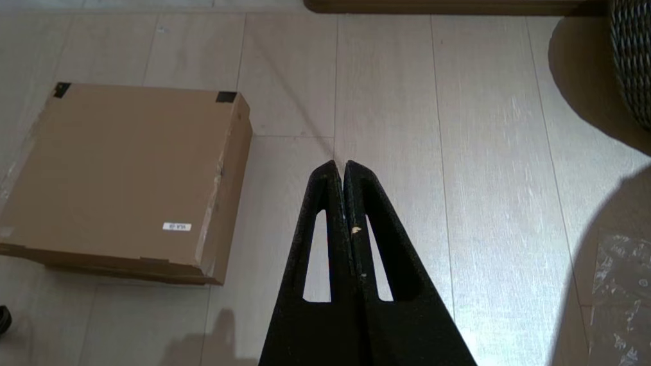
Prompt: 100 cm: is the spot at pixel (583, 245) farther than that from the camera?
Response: no

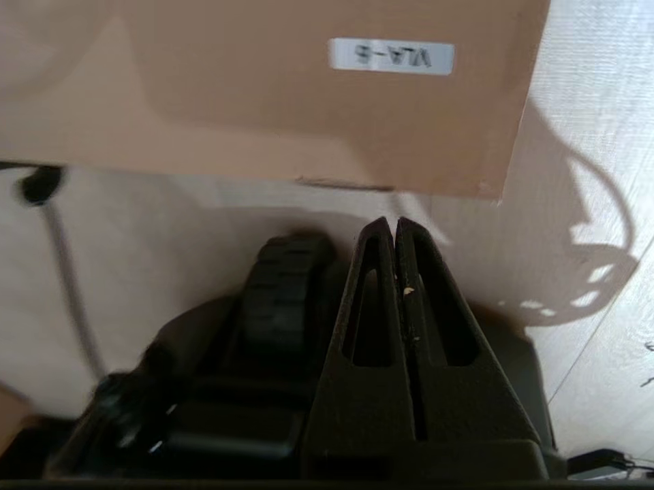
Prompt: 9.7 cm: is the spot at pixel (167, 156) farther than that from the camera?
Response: yes

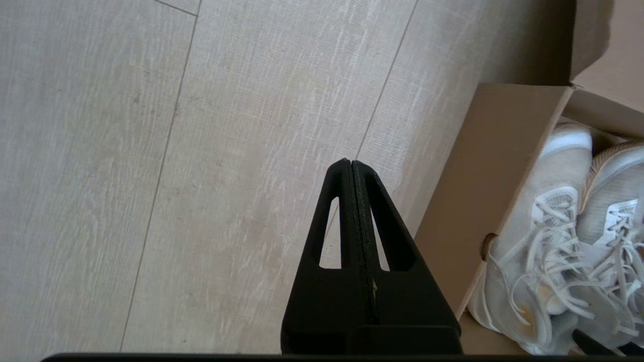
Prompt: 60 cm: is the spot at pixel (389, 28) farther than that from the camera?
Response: no

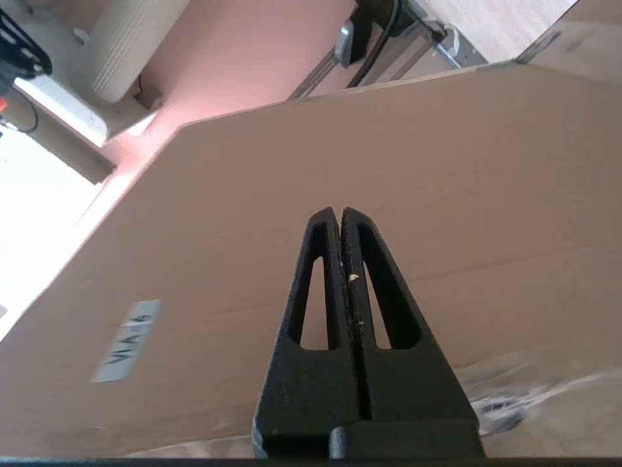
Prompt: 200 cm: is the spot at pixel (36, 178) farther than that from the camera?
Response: no

